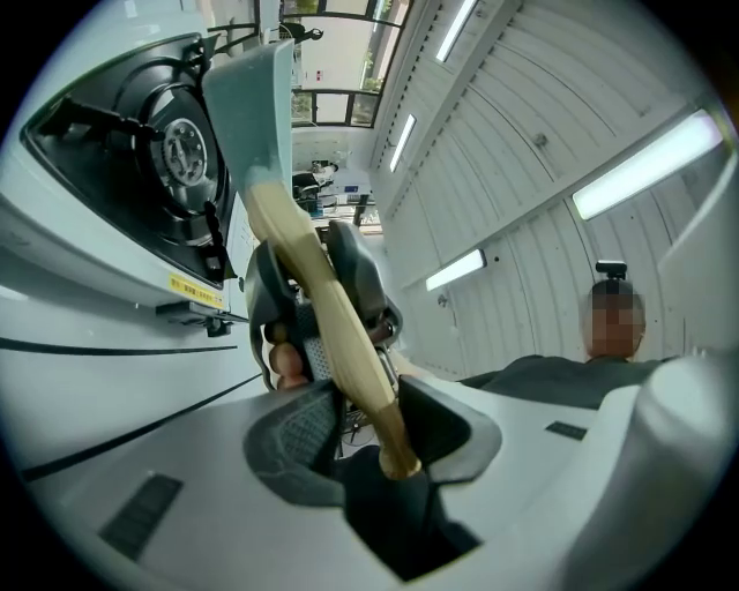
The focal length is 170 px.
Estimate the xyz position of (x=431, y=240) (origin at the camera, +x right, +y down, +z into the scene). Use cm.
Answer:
(109.0, -94.0, 294.6)

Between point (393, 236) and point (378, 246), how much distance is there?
1.527ft

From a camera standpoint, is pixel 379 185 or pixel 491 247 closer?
pixel 491 247

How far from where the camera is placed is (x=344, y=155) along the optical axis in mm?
3535

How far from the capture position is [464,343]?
2.461m

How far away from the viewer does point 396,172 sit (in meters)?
3.301

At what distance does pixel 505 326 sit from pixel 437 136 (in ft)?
9.875

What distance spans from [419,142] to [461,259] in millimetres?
2228

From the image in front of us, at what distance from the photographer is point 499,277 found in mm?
1781

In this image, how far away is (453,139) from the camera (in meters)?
1.892

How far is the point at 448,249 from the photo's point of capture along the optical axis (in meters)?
2.561

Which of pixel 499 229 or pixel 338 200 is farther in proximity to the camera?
pixel 338 200

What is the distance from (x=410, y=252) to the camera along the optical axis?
3698mm

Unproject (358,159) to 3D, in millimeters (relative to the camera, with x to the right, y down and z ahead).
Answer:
(-290, -3349, 3742)

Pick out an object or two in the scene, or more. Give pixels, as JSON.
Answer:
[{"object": "burner", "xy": [173, 143]}, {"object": "pan", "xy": [249, 99]}, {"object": "handle", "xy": [328, 336]}]

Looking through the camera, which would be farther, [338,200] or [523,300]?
[338,200]

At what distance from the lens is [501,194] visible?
1516mm

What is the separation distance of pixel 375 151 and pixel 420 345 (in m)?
4.810
